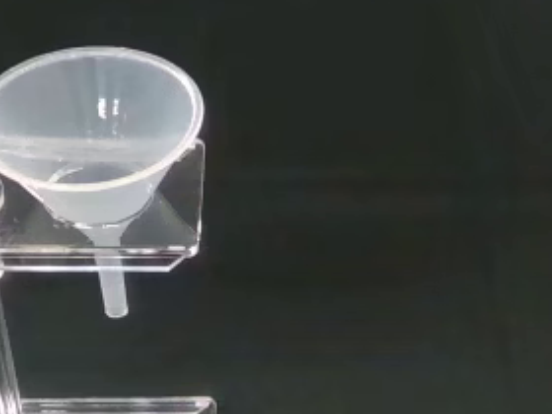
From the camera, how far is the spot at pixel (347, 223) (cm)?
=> 76.1
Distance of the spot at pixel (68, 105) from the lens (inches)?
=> 19.5
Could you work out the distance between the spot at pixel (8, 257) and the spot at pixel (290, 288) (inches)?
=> 10.6
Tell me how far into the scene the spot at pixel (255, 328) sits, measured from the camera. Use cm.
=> 68.8
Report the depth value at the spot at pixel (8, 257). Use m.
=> 0.469
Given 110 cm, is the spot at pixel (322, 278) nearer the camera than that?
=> Yes
